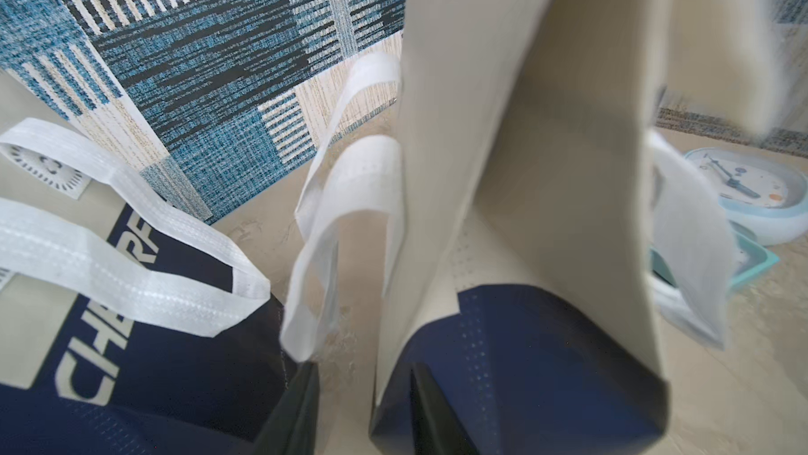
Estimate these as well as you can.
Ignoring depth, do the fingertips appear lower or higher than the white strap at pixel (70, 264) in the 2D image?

lower

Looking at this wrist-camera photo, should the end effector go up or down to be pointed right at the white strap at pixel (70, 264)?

up

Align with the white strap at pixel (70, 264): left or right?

left

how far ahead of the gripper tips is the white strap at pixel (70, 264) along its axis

about 0.019 meters

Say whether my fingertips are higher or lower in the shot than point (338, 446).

higher

